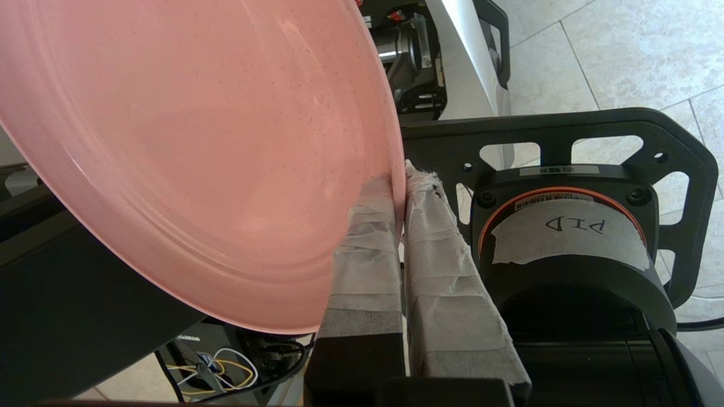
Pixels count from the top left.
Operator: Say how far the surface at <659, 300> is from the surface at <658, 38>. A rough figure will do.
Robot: approximately 38 in
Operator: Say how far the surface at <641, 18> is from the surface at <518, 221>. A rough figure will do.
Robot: approximately 37 in
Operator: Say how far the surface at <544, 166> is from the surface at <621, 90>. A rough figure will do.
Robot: approximately 36 in
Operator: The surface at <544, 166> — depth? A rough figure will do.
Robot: approximately 9 in
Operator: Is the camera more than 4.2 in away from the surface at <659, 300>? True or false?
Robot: true
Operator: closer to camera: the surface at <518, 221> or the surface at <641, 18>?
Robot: the surface at <518, 221>
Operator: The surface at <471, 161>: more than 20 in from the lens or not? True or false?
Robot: false
